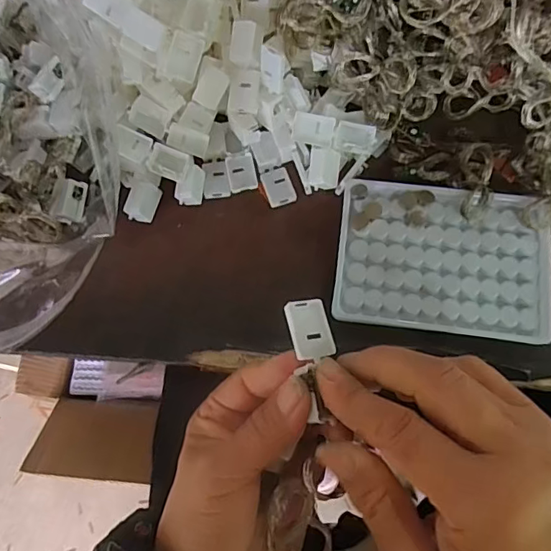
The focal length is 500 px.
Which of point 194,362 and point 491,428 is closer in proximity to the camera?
point 491,428

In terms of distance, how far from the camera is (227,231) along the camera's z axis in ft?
1.16

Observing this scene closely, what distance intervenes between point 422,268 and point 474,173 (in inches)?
2.90

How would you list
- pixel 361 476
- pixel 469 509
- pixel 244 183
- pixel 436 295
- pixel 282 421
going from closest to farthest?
pixel 469 509
pixel 361 476
pixel 282 421
pixel 436 295
pixel 244 183

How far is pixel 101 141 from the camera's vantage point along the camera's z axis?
0.34 m

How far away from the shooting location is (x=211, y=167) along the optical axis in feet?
1.19

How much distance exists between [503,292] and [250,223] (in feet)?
0.56

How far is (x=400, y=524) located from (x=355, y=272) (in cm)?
15.8

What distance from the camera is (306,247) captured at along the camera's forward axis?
0.34 meters

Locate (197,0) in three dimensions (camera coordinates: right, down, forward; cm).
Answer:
(-4.8, -17.0, 30.9)

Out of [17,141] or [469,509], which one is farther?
[17,141]

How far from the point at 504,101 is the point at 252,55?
0.18 metres

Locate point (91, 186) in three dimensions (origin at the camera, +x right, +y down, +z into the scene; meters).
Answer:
(-0.121, -0.059, 0.330)

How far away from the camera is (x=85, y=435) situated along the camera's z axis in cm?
79.2

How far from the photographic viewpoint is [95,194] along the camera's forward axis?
1.088 ft

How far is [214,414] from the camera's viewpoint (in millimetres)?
259

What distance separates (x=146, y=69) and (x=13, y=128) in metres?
0.09

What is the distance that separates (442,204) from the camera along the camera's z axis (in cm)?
32.5

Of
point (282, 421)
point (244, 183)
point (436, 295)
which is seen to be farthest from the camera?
point (244, 183)

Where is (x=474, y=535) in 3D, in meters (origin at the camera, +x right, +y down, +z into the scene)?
(0.069, 0.090, 0.172)

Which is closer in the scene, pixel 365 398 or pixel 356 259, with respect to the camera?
pixel 365 398

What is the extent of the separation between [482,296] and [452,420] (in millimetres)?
140

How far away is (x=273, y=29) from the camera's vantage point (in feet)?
1.09
